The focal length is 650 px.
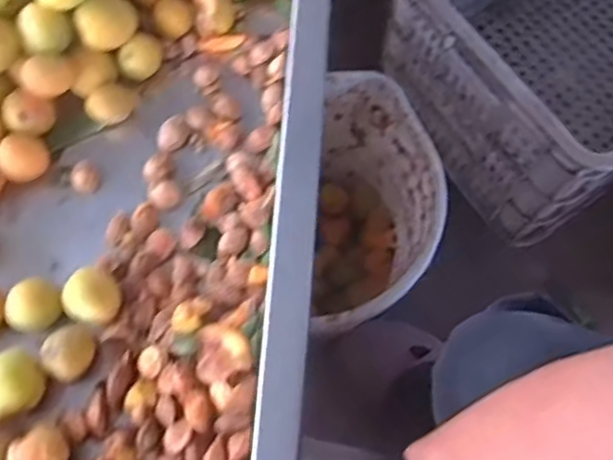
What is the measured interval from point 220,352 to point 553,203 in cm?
51.2

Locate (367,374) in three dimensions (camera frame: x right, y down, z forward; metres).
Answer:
(0.073, 0.167, 0.800)

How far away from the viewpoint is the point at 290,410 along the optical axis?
39.9 centimetres

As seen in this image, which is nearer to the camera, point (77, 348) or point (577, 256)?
point (77, 348)

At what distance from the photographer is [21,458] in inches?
16.07

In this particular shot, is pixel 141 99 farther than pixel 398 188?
No

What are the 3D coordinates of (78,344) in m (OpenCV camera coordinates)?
(-0.150, 0.073, 0.444)

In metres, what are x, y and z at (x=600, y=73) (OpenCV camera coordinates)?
(0.467, -0.251, 1.010)

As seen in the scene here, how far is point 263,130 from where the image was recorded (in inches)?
19.75

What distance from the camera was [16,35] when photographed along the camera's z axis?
48.2 centimetres

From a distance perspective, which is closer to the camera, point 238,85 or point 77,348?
point 77,348

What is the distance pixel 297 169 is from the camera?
45.3 centimetres

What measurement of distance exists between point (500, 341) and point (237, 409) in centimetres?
16.8

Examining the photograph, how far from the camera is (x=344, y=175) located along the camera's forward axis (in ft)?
2.930

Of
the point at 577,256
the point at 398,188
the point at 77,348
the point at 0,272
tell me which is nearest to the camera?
the point at 77,348

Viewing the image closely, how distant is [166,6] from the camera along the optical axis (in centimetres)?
52.6

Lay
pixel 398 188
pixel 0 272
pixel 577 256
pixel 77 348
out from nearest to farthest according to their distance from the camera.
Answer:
pixel 77 348, pixel 0 272, pixel 398 188, pixel 577 256

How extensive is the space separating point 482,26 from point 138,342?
81.6cm

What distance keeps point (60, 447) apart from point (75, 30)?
0.964ft

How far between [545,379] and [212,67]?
1.162 feet

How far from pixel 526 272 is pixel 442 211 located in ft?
1.017

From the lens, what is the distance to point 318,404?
783 mm

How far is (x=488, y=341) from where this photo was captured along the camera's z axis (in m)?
0.399
